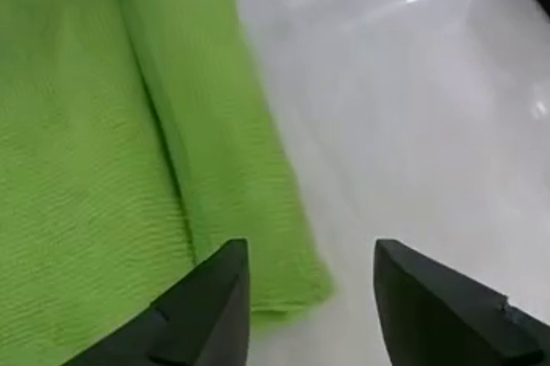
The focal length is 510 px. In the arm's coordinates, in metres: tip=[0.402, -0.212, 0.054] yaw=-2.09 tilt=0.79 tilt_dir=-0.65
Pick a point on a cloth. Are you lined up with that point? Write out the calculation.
Cloth: pixel (19, 152)
Spot straight below the gripper: (290, 303)
Gap right in the image: about -0.080 m
Gap up in the image: about 0.044 m
Image right, in the arm's axes = (cos(yaw), sin(yaw)) = (cos(-2.09), sin(-2.09)) = (-0.496, -0.868)
Image up, in the arm's axes = (-sin(yaw), cos(yaw)) = (0.868, -0.496)
Move = gap right * image right + gap up * image up = -0.080 * (-0.496, -0.868) + 0.044 * (0.868, -0.496) = (0.078, 0.048) m
Goal = tip + move = (0.402, -0.212) + (0.078, 0.048) = (0.480, -0.164) m
Distance to move = sqrt(0.078^2 + 0.048^2) = 0.092 m
Lined up (within 0.02 m)? 0.092 >= 0.02, so no
